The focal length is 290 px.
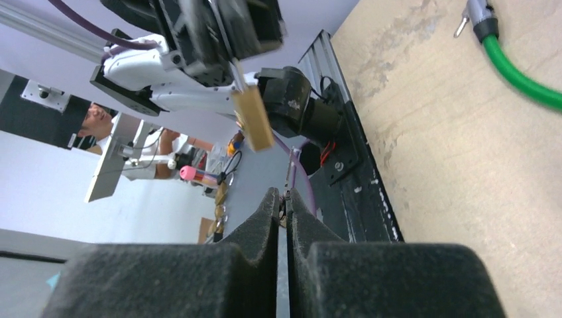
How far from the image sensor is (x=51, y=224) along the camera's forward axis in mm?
2227

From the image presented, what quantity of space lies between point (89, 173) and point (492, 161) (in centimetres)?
306.5

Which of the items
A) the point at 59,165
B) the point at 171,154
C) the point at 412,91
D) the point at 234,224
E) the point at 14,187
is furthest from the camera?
the point at 59,165

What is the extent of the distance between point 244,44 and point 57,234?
2818 mm

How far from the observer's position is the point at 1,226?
81.70 inches

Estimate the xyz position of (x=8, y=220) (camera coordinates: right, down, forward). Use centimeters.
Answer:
(-205.8, 41.8, 210.7)

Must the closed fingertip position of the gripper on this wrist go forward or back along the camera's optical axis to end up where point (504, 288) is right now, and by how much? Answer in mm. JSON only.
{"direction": "forward", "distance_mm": 73}

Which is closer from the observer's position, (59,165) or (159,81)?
(159,81)

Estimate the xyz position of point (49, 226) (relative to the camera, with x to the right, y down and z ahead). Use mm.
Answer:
(-1846, 487, 2214)

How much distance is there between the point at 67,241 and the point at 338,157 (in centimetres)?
266.1

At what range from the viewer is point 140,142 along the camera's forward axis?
1.171 metres

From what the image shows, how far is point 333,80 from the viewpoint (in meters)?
0.526

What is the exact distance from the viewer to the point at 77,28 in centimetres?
61.0

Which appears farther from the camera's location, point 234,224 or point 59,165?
point 59,165

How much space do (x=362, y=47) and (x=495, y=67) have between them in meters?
0.255

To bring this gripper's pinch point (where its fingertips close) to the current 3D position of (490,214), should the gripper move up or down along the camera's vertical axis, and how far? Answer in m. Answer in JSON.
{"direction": "down", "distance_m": 0.029}

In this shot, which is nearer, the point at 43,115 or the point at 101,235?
the point at 43,115

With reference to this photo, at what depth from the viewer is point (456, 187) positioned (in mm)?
281

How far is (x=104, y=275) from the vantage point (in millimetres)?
32

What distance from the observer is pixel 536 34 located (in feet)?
0.857

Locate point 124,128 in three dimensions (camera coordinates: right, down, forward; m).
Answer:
(-0.644, -0.139, 1.140)

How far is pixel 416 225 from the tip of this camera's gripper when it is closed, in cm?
21.6

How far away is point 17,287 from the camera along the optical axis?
6.763ft

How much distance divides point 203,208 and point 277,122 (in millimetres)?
2784

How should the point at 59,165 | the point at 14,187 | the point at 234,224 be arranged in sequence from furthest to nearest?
1. the point at 59,165
2. the point at 14,187
3. the point at 234,224

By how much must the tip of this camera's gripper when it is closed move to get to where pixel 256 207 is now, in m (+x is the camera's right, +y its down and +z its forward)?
(-0.067, 0.083, 0.508)

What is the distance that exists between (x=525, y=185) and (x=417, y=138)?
125 mm
